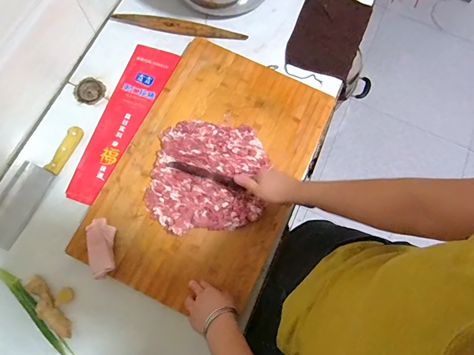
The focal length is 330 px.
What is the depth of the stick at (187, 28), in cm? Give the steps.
Edges: (110, 16), (247, 37)
Real size ≈ 34.3 cm
Apparent size = √((247 − 110)² + (37 − 16)²) = 139 px
Distance = focal length × real size ÷ apparent size = 330 × 34.3 ÷ 139 = 81.4 cm
